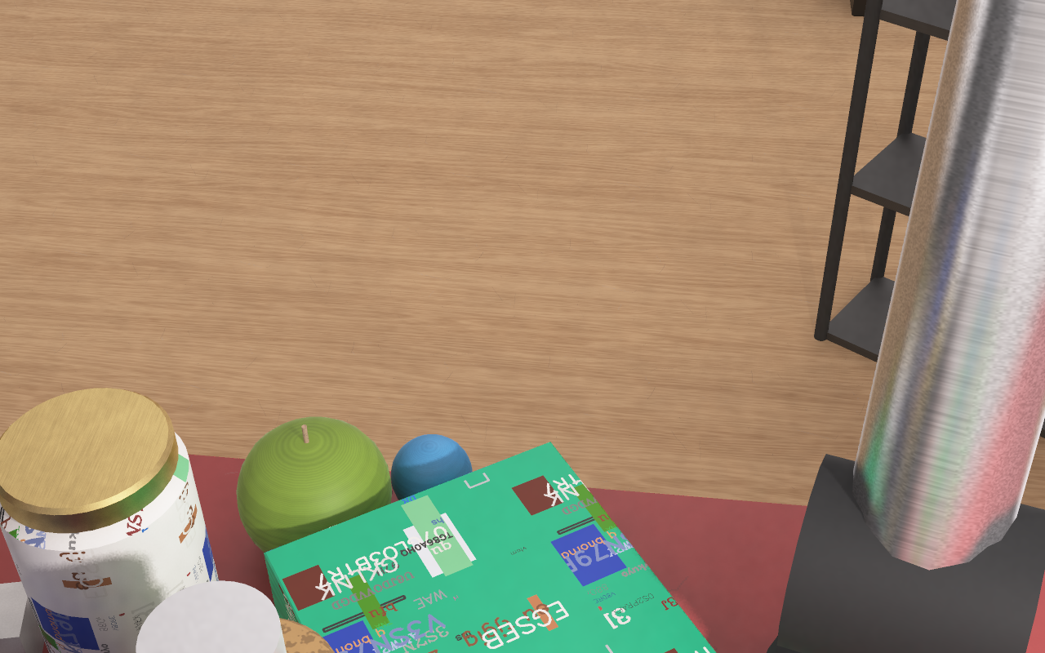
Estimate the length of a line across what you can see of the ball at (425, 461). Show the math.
Real size ≈ 3.9 cm
Edges: (390, 475), (461, 447)
Size in the image = sqrt((461 - 390)^2 + (475 - 447)^2) = 76 px
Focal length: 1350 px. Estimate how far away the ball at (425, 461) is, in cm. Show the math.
Depth = focal length * real size / size in the image = 1350 * 3.9 / 76 = 69.3 cm
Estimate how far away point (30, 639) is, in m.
0.634
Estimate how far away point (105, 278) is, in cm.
220.9
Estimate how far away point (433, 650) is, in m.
0.575
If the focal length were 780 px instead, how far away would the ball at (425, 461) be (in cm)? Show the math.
Depth = focal length * real size / size in the image = 780 * 3.9 / 76 = 40.0 cm
